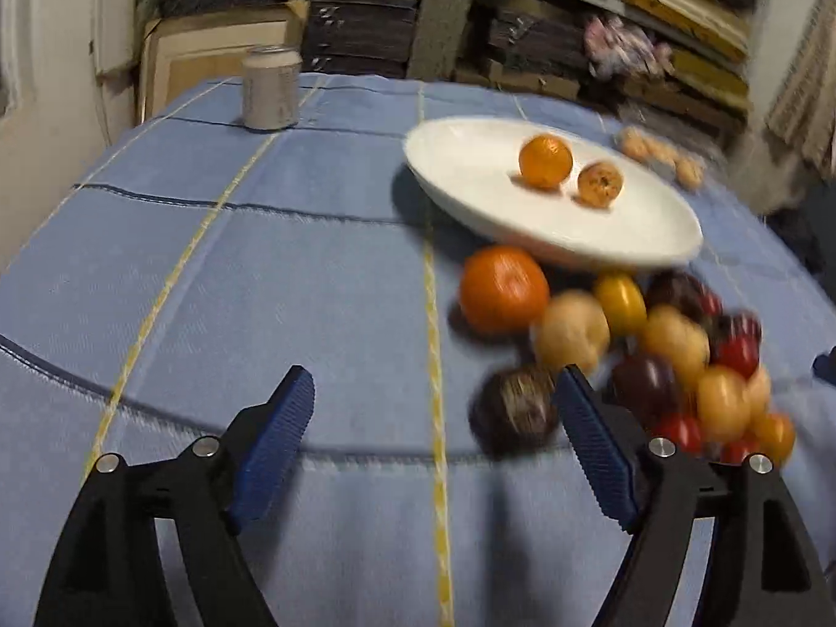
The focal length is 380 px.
Can you tell how far the white plate is from the camera?
1: 13.5 inches
2: 45.9 inches
3: 84.5 inches
4: 24.9 inches
1
Judging by the image, how wide do you think the orange fruit at pixel column 504, row 293 is?
1: 1.2 inches
2: 1.9 inches
3: 0.7 inches
4: 3.0 inches
2
